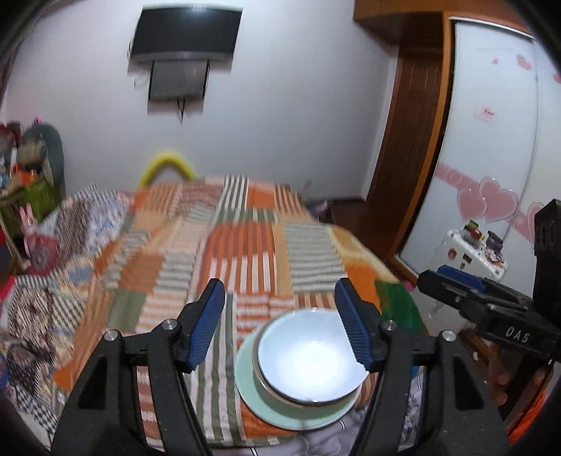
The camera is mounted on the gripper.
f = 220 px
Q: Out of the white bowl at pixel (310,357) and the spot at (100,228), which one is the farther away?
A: spot at (100,228)
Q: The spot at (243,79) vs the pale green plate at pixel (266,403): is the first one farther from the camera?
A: yep
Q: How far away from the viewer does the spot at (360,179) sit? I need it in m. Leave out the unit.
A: 2.367
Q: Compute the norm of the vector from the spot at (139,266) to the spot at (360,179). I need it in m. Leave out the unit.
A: 2.406
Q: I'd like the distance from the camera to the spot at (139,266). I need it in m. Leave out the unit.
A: 0.412
